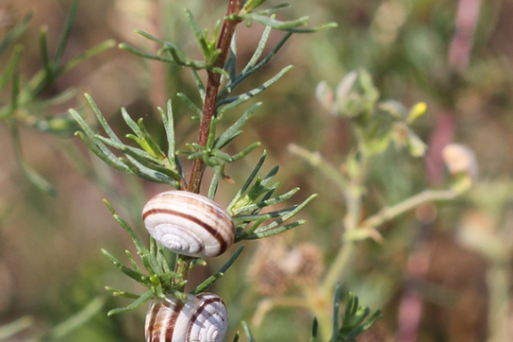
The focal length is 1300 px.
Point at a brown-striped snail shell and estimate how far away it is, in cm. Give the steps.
Pixel: (189, 223)
Edge pixels: (143, 208), (234, 238)
Span in the image = sqrt((234 - 143)^2 + (238 - 208)^2) = 96 px
Real span ≈ 1.4 cm
Distance from the camera = focal length * real span / span in the image = 1300 * 1.4 / 96 = 19.0 cm
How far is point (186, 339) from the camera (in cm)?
18.9
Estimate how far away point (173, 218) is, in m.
0.185
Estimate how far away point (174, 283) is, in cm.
19.0
